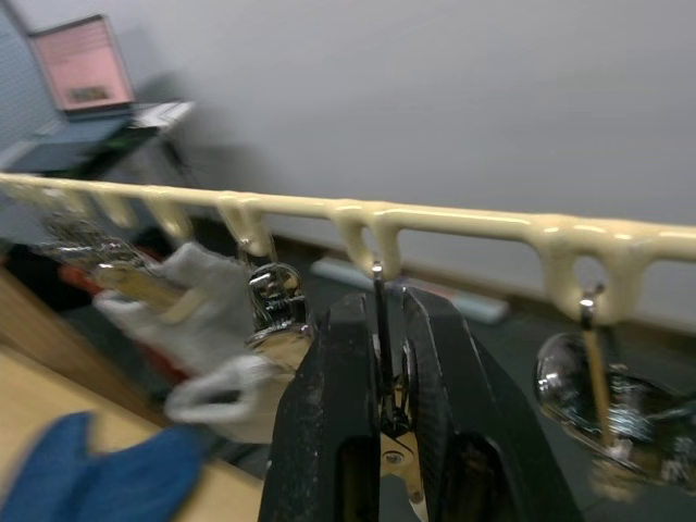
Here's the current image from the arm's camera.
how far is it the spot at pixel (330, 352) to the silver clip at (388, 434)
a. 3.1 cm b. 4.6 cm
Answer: a.
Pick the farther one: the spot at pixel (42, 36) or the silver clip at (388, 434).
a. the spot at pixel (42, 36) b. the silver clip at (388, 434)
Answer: a.
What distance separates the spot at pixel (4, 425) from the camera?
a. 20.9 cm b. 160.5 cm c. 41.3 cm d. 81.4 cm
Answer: c.
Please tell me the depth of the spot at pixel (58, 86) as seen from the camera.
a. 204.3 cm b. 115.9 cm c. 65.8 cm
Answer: b.
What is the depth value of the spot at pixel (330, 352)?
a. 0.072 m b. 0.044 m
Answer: a.
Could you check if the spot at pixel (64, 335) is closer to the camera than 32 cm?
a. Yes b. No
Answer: b.
